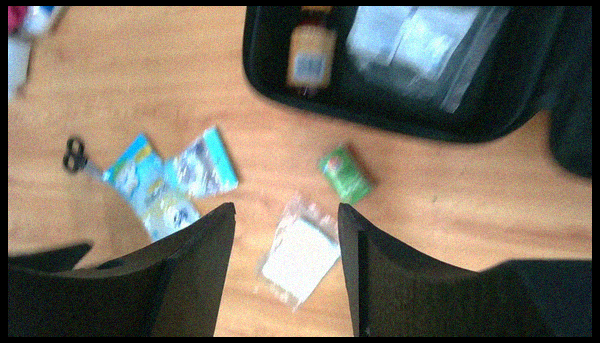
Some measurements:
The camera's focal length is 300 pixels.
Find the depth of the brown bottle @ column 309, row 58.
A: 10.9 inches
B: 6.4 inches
A: 10.9 inches
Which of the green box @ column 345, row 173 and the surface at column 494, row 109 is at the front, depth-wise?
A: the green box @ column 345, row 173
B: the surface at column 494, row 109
B: the surface at column 494, row 109
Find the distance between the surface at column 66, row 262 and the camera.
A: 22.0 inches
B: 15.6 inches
B: 15.6 inches
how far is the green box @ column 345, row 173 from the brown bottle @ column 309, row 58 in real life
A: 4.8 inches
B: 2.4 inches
A: 4.8 inches
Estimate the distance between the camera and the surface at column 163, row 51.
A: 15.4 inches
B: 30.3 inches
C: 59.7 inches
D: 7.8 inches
A: 15.4 inches
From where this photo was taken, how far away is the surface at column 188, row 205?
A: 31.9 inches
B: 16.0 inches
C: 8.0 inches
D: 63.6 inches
B: 16.0 inches
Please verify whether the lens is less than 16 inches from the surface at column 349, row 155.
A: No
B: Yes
B: Yes
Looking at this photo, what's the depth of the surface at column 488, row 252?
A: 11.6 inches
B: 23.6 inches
A: 11.6 inches
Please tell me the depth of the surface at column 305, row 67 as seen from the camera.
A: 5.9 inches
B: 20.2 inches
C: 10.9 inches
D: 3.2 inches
C: 10.9 inches
